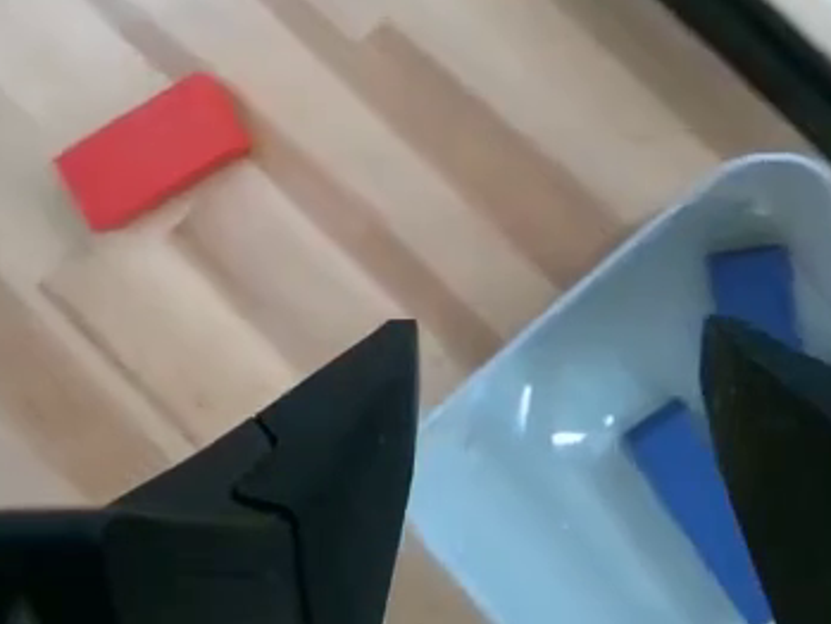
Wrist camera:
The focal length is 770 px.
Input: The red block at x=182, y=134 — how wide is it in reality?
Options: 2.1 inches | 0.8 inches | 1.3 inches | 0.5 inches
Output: 1.3 inches
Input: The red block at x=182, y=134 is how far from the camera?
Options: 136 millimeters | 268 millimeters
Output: 268 millimeters
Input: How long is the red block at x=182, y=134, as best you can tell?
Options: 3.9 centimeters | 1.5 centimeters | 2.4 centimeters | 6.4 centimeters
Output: 6.4 centimeters
